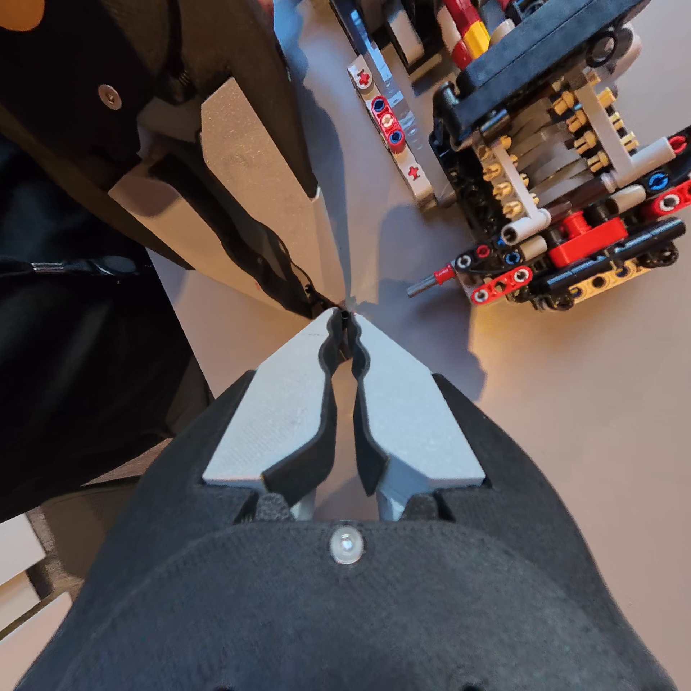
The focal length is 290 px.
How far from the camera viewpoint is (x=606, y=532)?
14.3 centimetres

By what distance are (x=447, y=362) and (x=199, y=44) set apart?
0.495 ft

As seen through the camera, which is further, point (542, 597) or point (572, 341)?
point (572, 341)

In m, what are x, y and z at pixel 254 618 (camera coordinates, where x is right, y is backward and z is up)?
(-0.013, -0.042, -0.039)

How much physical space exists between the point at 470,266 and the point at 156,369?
0.31 metres

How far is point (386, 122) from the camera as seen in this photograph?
5.04 inches

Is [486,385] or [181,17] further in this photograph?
[486,385]

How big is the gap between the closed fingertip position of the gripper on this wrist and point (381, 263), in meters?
0.04

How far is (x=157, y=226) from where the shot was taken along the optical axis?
4.63 inches

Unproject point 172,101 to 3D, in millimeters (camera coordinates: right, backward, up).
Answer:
(-52, -87, 73)

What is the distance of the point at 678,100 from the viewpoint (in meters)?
0.11

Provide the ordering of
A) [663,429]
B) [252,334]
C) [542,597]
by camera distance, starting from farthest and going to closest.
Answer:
[252,334]
[663,429]
[542,597]

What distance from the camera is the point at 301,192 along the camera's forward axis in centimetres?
10.6

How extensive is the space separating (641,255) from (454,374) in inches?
3.31

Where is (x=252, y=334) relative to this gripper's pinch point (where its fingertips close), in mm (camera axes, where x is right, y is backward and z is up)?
(-60, -36, -7)

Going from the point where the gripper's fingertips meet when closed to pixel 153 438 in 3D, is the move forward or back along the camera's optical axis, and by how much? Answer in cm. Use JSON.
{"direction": "forward", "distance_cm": 20.9}

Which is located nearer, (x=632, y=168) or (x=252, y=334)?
(x=632, y=168)

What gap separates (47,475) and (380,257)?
0.34 meters

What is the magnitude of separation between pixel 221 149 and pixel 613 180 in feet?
0.43

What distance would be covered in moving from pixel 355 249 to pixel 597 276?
4.21 inches

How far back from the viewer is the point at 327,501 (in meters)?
0.19

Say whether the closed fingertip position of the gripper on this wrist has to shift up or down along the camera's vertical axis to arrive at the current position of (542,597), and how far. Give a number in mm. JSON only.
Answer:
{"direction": "down", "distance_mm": 52}

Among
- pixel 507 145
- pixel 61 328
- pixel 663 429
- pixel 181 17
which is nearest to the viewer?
pixel 181 17

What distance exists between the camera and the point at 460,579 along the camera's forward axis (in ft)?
0.15

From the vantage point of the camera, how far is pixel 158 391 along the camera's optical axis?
12.18 inches

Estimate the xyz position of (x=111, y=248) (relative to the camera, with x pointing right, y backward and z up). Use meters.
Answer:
(-0.188, -0.233, 0.078)

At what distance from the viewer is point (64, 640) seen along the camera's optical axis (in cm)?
4.3
